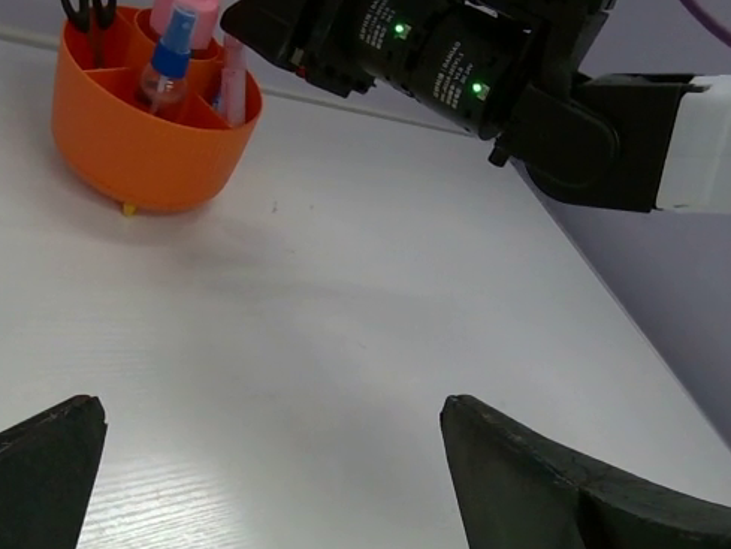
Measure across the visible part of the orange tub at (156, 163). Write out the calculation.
Actual size ≈ 13.8 cm
Edges: (57, 74), (239, 158)
Apparent size = sqrt((239 - 57)^2 + (158 - 74)^2) = 200 px
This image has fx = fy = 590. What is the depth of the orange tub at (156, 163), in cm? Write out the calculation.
Depth = focal length * actual size / apparent size = 590 * 13.8 / 200 = 40.7 cm
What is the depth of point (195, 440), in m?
0.360
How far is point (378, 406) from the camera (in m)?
0.445
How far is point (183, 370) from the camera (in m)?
0.387
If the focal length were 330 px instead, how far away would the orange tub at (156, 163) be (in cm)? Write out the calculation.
Depth = focal length * actual size / apparent size = 330 * 13.8 / 200 = 22.8 cm
